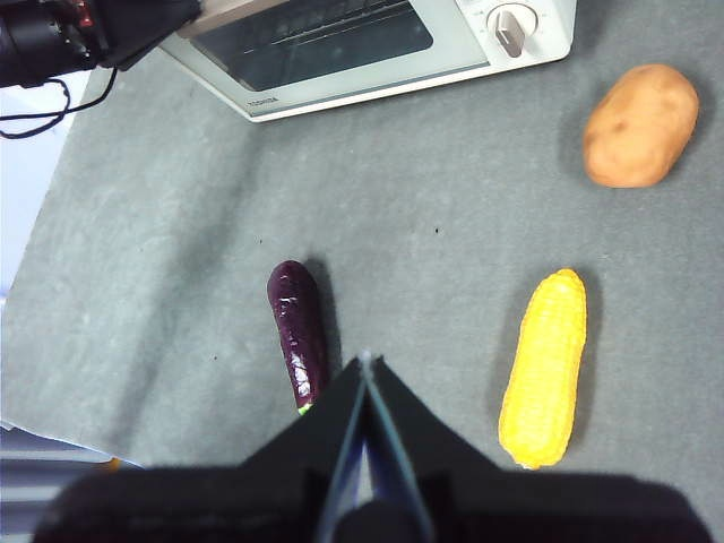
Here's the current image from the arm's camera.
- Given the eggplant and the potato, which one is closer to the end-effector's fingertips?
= potato
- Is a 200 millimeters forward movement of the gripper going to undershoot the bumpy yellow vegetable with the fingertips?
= no
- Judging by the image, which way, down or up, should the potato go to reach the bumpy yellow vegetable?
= down
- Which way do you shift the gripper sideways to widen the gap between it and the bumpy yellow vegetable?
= left
